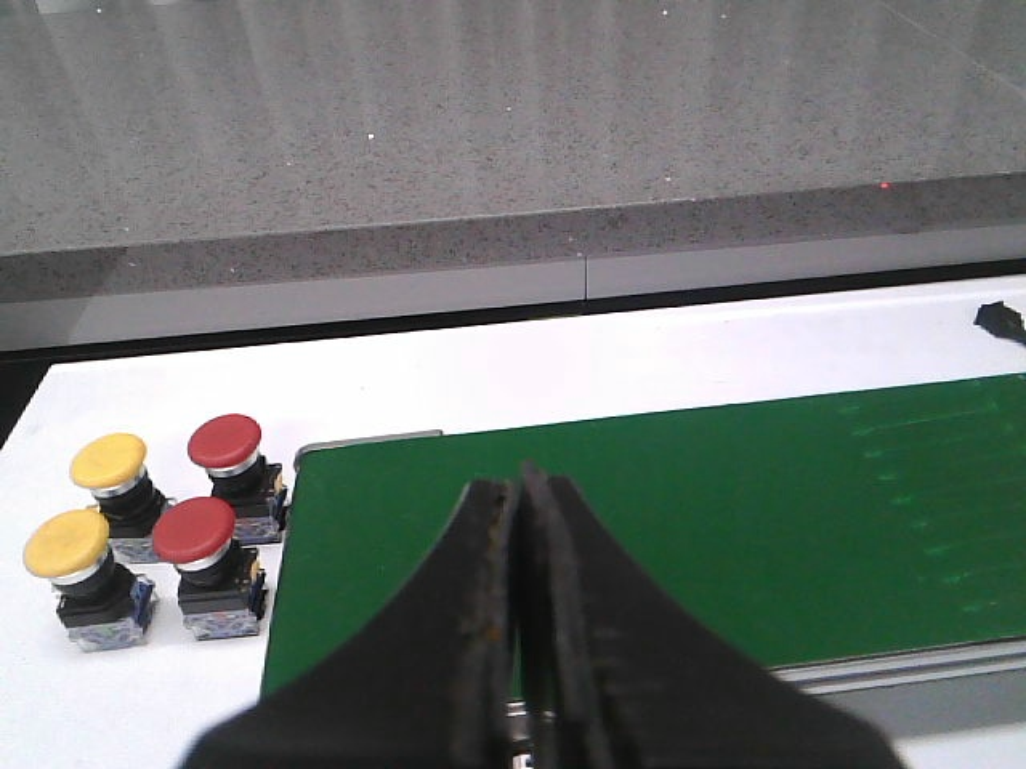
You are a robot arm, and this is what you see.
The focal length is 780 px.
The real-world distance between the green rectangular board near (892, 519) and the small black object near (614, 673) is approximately 34.5 cm.
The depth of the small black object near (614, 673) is 6.3 cm.
